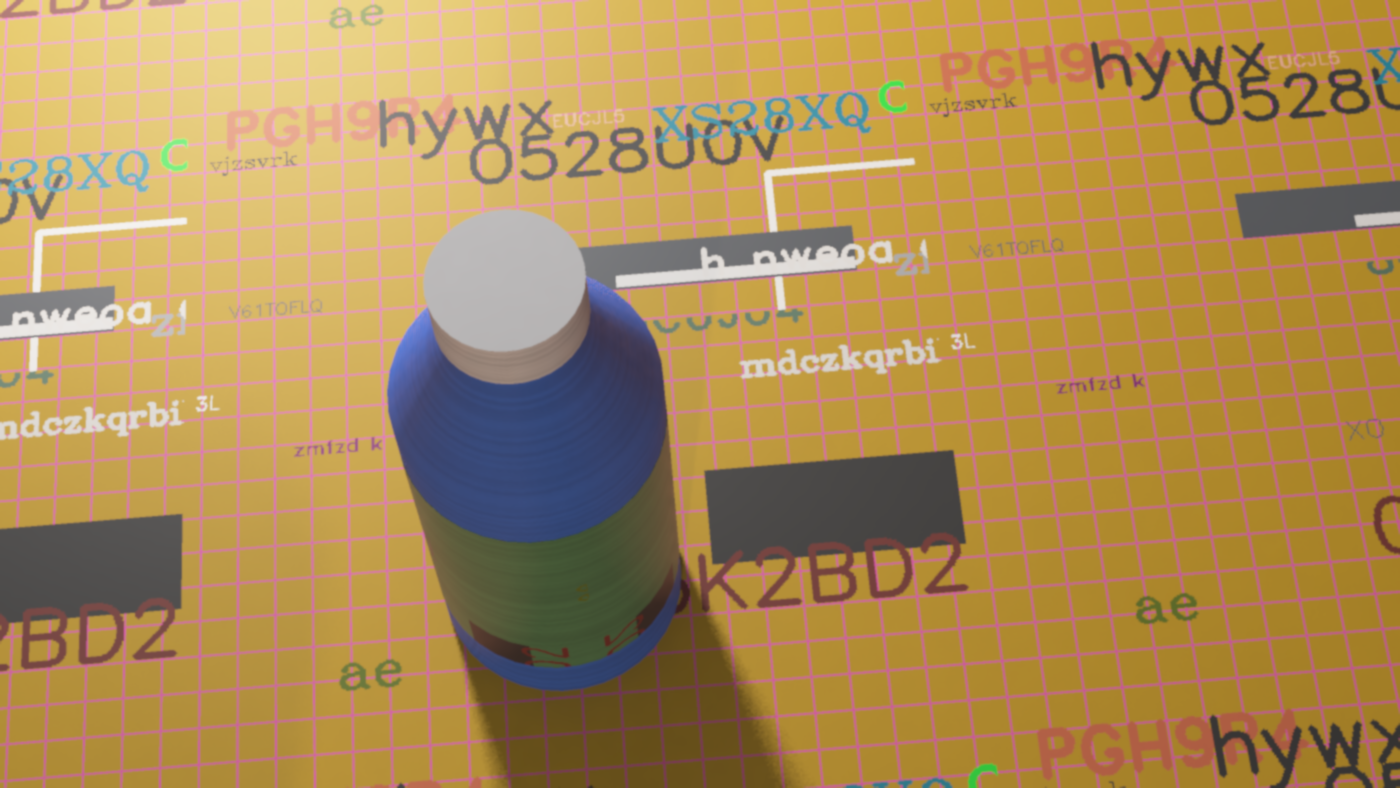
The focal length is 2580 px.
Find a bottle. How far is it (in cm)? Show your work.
Location: (538, 455)
Edges: (409, 486), (666, 412)
Apparent size = √((666 − 409)² + (486 − 412)²) = 267 px
Actual size ≈ 5.4 cm
Depth = focal length × actual size ÷ apparent size = 2580 × 5.4 ÷ 267 = 52.2 cm
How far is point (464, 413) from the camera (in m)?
0.491
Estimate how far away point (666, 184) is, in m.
0.651
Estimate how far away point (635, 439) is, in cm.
50.5
